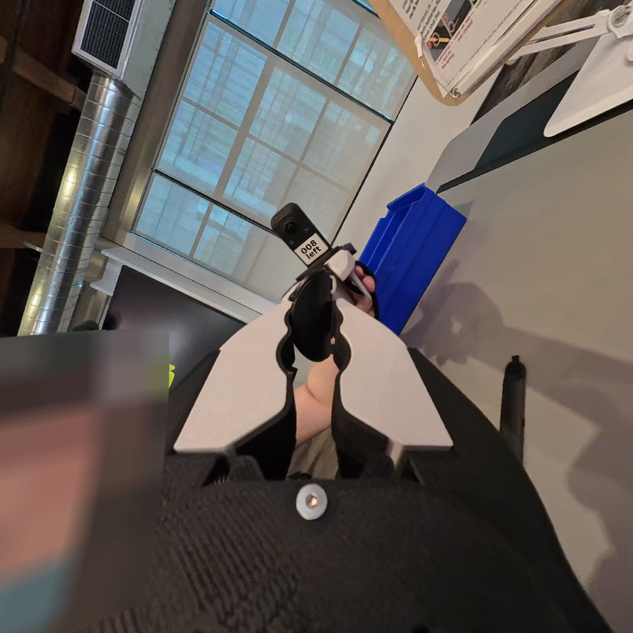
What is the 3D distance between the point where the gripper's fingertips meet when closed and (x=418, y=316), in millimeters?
376

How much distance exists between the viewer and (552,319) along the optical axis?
0.241m

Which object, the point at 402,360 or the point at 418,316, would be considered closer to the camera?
the point at 402,360

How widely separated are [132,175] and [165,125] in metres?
0.607

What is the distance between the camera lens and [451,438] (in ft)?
0.214

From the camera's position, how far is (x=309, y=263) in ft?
1.243

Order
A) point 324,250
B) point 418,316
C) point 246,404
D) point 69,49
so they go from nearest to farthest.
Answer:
point 246,404, point 324,250, point 418,316, point 69,49

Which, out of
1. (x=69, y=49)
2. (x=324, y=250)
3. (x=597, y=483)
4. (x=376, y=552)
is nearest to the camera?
(x=376, y=552)

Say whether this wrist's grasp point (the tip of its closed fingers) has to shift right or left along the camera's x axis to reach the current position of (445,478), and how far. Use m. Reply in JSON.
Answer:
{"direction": "right", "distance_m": 0.029}

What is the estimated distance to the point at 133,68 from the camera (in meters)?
1.896

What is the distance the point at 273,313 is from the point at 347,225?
3002 mm

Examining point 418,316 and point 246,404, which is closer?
point 246,404

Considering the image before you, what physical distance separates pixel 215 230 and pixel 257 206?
55.1 cm

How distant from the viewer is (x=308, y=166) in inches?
112.47

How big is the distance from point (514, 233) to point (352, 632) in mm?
416

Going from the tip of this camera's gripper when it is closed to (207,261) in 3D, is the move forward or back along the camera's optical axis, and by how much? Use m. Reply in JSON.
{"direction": "forward", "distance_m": 2.923}

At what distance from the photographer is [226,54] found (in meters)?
2.600

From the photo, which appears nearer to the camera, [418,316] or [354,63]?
[418,316]

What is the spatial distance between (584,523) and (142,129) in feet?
12.127

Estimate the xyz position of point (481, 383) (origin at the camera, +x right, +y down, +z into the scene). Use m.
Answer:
(0.175, 0.071, 0.281)

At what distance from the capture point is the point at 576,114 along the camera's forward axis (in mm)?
324

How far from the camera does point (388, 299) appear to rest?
487 millimetres

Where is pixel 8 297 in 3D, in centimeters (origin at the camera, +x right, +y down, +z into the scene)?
(-304.2, -18.7, 261.9)

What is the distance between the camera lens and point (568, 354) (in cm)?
21.6

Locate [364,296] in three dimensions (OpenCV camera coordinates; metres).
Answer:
(0.057, -0.024, 0.318)

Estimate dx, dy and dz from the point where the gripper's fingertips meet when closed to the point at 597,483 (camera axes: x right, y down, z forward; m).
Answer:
(0.177, 0.111, 0.021)

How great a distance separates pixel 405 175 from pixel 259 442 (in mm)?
3277
